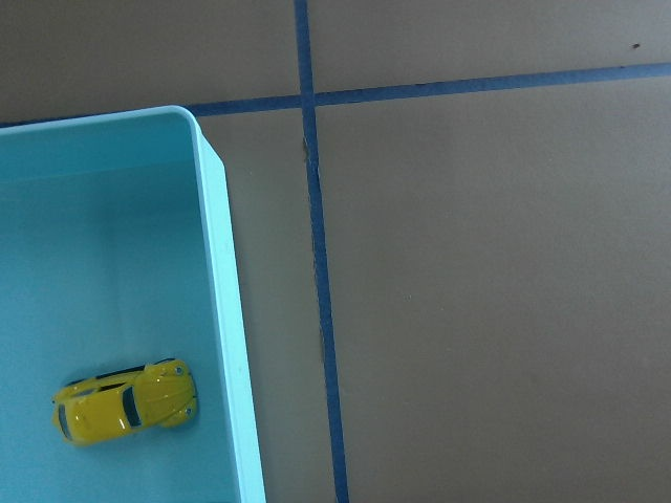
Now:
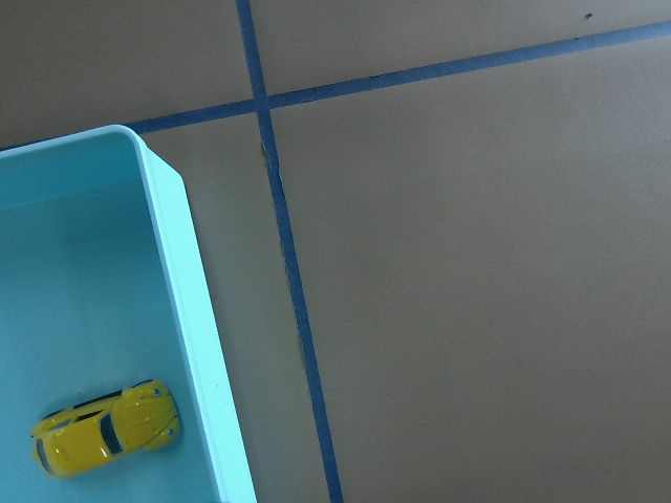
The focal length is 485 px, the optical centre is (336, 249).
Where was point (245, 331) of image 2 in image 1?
[269, 320]
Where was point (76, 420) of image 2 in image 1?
[98, 390]
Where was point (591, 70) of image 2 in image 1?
[633, 99]
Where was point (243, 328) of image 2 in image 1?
[268, 317]
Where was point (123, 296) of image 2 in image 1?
[154, 273]
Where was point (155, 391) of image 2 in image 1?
[177, 369]
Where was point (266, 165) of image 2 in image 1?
[306, 160]
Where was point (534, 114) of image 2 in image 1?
[573, 137]
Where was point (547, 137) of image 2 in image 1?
[584, 160]
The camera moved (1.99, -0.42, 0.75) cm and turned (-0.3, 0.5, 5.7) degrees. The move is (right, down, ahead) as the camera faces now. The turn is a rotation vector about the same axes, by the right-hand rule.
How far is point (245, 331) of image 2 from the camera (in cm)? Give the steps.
Same point in image 1: (269, 320)
Lens distortion: small
Without the rotation = (269, 320) rotated by (0.3, -0.5, -5.7) degrees = (272, 324)
Parallax in x = 272 − 245 = 27 px
Pixels from centre = 272 − 336 = -64 px
Depth = (focal length × move right − pixels from centre × move ahead) / parallax = (485 × 1.99 − (-64) × 0.75) / 27 = (965.15 − (-48)) / 27 = 1013.15 / 27 = 37.5 cm
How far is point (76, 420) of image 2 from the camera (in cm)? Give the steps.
Same point in image 1: (98, 390)
Lens distortion: small
Without the rotation = (98, 390) rotated by (0.3, -0.5, -5.7) degrees = (108, 411)
Parallax in x = 108 − 76 = 32 px
Pixels from centre = 108 − 336 = -228 px
Depth = (focal length × move right − pixels from centre × move ahead) / parallax = (485 × 1.99 − (-228) × 0.75) / 32 = (965.15 − (-171)) / 32 = 1136.15 / 32 = 35.5 cm
